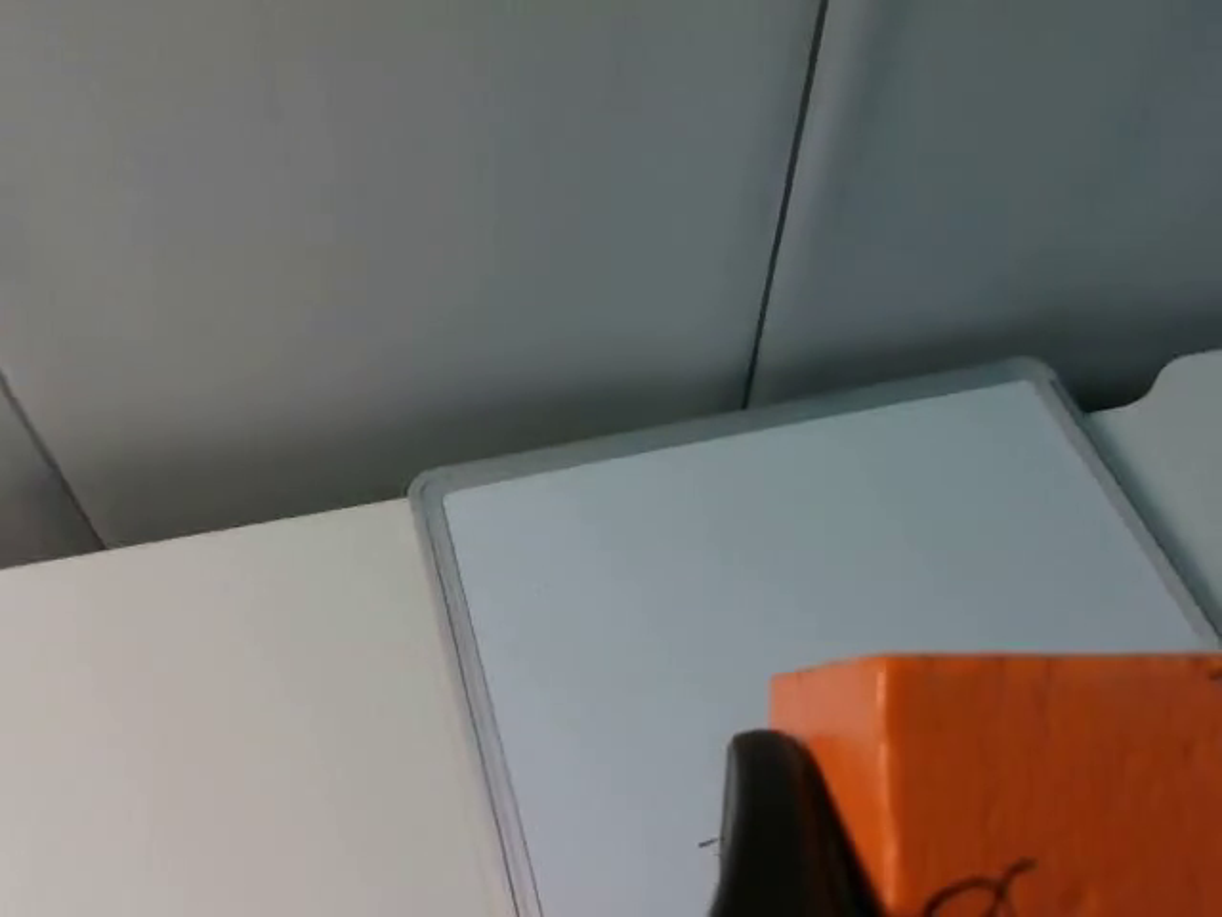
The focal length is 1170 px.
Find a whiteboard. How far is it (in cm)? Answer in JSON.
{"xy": [634, 581], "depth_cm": 62.6}
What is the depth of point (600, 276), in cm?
62.6
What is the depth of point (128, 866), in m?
0.537
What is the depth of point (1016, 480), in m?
0.674
